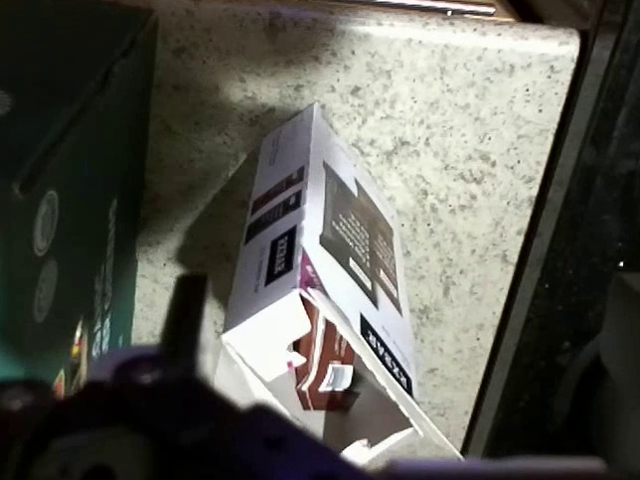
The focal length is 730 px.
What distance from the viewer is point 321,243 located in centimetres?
42.5

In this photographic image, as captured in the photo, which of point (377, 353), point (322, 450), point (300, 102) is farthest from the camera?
point (300, 102)

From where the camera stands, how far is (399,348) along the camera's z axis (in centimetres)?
43.5

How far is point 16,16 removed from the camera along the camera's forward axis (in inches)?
18.96

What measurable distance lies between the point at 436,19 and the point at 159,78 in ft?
0.741

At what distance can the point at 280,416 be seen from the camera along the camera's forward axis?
98mm

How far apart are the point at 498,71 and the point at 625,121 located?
0.329ft

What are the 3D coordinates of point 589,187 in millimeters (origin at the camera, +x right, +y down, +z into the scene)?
(209, -41, 583)

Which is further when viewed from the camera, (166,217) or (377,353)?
(166,217)

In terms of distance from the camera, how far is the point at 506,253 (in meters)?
0.673

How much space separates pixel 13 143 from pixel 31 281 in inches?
2.75

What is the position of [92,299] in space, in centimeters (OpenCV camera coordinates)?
(-16.1, 4.2, 50.7)

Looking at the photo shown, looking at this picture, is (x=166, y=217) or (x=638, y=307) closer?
(x=638, y=307)

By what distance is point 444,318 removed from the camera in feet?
2.342

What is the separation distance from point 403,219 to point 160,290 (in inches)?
9.51

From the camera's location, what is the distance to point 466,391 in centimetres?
76.4

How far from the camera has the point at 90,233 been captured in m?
0.463

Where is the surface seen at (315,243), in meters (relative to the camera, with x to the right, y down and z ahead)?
(-0.003, 0.002, 0.416)

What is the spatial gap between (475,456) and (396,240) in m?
0.306

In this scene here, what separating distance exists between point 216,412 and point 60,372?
0.383m

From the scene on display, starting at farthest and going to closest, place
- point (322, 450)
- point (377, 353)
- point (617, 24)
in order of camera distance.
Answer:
point (617, 24), point (377, 353), point (322, 450)

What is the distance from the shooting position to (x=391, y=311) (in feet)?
1.530

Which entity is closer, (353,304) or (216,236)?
(353,304)
